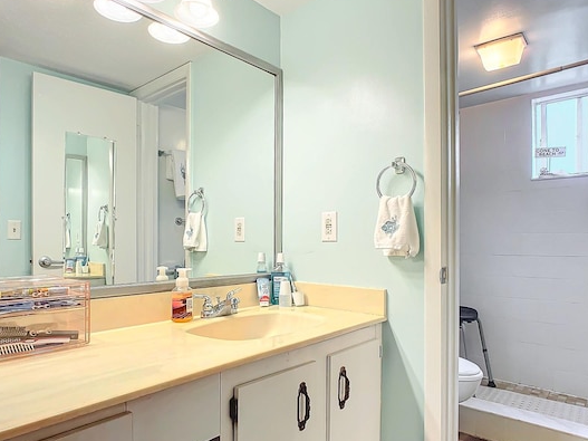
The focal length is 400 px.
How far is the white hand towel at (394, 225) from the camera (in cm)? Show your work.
Opposite edges: (396, 196), (396, 256)
Actual size ≈ 21.9 cm
Size in pixels = 256 - 196 = 60 px
Distance = focal length · actual size / size in pixels = 400 · 21.9 / 60 = 146.0 cm
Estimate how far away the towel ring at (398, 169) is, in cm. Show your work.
Opposite edges: (375, 181), (417, 181)
Actual size ≈ 15.7 cm
Size in pixels = 417 - 375 = 42 px
Distance = focal length · actual size / size in pixels = 400 · 15.7 / 42 = 149.5 cm
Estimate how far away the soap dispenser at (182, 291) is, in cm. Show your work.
Opposite edges: (182, 267), (182, 322)
Actual size ≈ 19.2 cm
Size in pixels = 322 - 267 = 55 px
Distance = focal length · actual size / size in pixels = 400 · 19.2 / 55 = 139.6 cm
